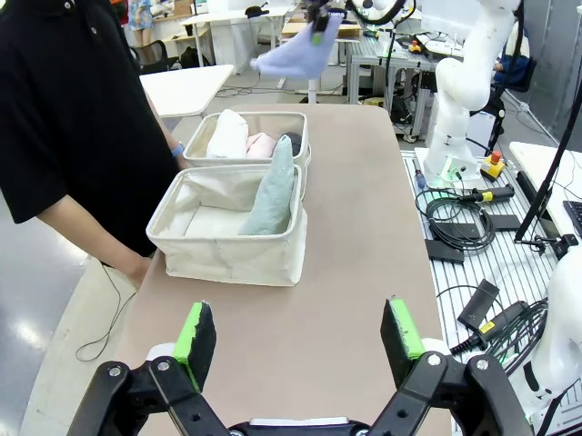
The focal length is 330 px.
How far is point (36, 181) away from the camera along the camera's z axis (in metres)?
0.481

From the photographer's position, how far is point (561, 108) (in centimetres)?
254.4

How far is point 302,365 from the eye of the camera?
51.1cm

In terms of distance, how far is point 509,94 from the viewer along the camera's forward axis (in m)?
3.448

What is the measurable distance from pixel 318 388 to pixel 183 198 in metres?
0.496

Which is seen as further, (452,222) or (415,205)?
(452,222)

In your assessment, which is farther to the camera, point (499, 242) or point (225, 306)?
point (499, 242)

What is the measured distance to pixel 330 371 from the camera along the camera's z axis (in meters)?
0.500

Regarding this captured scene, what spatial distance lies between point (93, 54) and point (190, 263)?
48.0cm

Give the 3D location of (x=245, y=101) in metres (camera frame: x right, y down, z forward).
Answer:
(-0.469, -1.289, 3.349)

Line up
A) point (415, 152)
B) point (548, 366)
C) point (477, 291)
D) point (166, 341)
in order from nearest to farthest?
point (548, 366) → point (166, 341) → point (477, 291) → point (415, 152)

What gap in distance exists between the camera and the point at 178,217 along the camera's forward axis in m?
0.727

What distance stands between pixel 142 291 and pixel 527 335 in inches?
34.81

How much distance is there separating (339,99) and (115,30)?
294.4cm

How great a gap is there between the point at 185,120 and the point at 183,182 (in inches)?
108.95

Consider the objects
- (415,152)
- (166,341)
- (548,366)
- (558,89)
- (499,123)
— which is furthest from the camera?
(558,89)

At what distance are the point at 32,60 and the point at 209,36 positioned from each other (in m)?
3.966

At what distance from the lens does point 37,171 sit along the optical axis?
48.1 centimetres

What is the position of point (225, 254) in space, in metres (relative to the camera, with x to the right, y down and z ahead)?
(-0.115, 0.059, 0.574)

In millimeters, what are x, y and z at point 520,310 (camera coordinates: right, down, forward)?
(567, 218, 650)

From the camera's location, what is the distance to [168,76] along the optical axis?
1.575 m

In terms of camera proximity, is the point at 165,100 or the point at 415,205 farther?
the point at 165,100

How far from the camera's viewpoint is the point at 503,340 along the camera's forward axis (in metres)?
0.610
